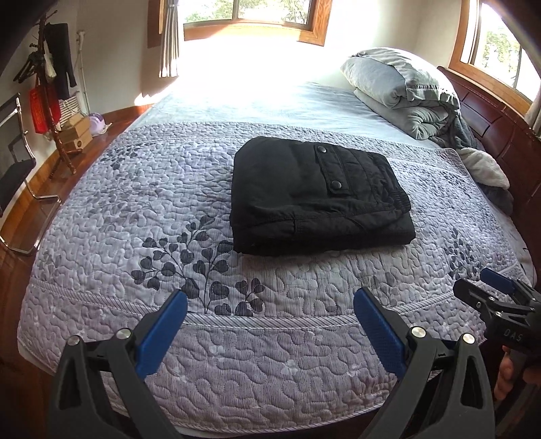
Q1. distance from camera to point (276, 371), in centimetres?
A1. 20.8 centimetres.

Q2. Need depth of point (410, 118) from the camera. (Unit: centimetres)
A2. 76.4 centimetres.

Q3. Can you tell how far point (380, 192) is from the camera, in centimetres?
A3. 34.2 centimetres.

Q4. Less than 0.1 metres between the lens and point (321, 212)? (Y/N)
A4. N.

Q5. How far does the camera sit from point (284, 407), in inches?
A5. 7.0 inches.

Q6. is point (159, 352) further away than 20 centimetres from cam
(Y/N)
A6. N.

